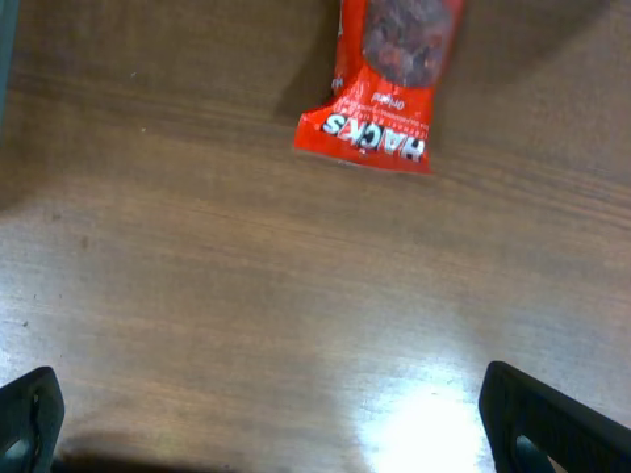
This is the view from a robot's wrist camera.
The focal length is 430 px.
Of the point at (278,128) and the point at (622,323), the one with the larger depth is the point at (622,323).
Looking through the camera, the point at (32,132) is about 33.4cm away.
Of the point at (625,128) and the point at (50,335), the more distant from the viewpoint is the point at (625,128).
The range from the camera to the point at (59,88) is 33.3cm.
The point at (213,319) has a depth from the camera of 37.8cm.
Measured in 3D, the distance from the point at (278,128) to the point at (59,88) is 18.4cm.
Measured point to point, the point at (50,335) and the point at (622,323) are 54.0cm apart.
